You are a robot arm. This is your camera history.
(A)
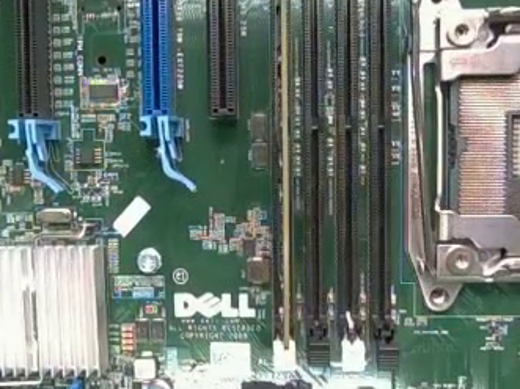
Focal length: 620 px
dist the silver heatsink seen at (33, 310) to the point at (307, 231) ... 0.090 m
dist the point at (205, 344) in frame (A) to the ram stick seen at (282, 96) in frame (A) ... 0.084 m
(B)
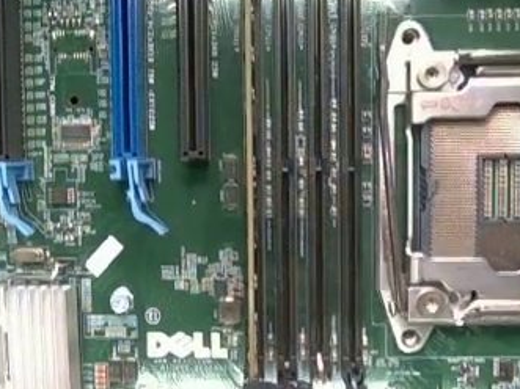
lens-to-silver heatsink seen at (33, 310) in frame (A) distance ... 0.193 m
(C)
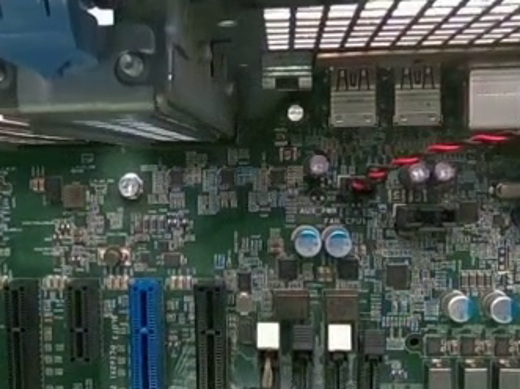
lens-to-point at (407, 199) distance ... 0.191 m
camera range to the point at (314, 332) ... 0.193 m
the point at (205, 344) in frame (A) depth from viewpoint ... 0.202 m
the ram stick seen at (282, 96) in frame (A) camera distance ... 0.194 m
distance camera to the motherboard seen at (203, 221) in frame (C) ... 0.195 m
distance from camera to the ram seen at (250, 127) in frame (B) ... 0.193 m
